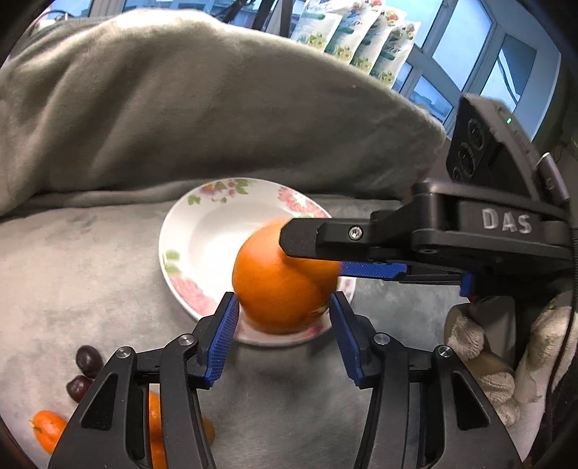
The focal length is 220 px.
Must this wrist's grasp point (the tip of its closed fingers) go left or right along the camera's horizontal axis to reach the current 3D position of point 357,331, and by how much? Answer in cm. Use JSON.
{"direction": "right", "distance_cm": 3.1}

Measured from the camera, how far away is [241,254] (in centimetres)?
12.2

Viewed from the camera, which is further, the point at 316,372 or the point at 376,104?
the point at 376,104

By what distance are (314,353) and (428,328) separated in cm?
16.3

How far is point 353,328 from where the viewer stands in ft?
0.284

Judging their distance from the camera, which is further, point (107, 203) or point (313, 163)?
point (313, 163)

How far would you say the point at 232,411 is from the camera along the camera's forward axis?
11.7 cm

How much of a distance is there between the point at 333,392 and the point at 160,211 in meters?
0.242

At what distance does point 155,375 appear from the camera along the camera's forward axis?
0.062 metres

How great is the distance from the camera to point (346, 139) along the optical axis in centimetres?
26.8

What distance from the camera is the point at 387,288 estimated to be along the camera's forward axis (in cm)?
24.4

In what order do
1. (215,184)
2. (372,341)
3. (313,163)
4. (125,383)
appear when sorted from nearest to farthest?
(125,383)
(372,341)
(215,184)
(313,163)

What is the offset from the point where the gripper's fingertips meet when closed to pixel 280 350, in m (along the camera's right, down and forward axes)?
(-0.003, 0.054, 0.030)

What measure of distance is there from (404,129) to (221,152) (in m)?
0.274

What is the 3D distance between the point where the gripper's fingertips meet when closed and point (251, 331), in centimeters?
3.7

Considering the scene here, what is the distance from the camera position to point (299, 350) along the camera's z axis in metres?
0.165

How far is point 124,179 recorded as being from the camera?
197 millimetres

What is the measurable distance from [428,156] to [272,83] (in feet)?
1.101

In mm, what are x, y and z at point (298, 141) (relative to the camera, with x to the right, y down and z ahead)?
(17, -118, 249)

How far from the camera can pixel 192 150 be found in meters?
0.205

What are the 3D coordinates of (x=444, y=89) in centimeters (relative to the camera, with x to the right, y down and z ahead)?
(118.1, -111.0, 102.1)

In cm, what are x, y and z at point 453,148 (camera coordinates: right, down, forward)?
(12.7, -6.9, 12.0)

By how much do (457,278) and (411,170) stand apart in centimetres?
32.0

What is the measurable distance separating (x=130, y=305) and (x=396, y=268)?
8.05 inches

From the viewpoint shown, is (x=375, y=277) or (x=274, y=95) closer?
(x=375, y=277)

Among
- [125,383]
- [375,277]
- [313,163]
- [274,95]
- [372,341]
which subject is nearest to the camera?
[125,383]

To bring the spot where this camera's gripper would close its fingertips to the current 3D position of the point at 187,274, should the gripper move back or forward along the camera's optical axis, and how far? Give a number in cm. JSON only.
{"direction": "forward", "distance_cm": 3.0}
